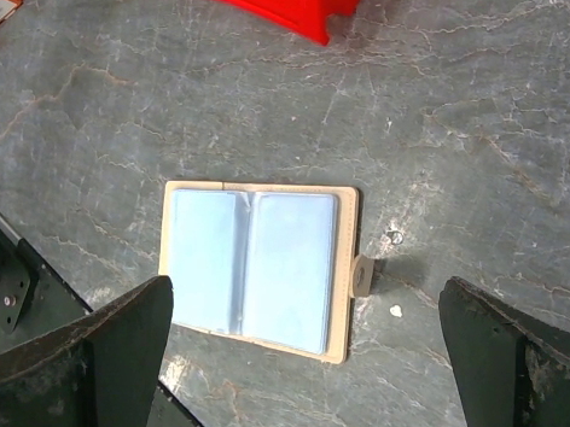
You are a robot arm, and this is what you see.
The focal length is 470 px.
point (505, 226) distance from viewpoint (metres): 0.231
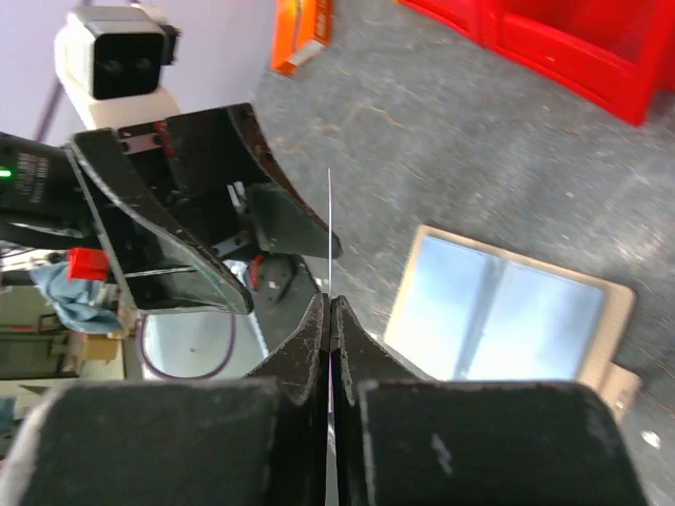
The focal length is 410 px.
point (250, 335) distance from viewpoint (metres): 0.539
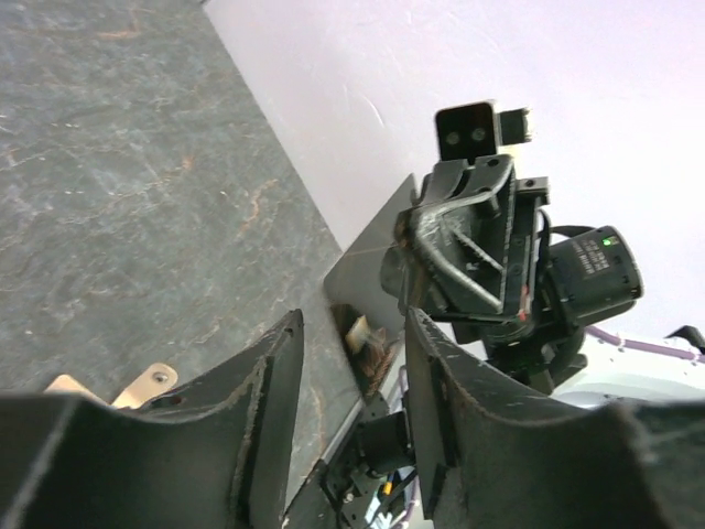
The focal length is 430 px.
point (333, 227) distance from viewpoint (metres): 0.793
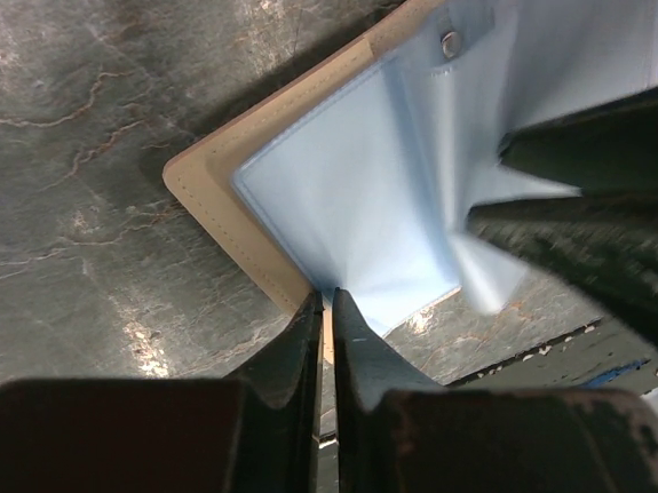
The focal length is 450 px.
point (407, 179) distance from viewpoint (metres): 0.135
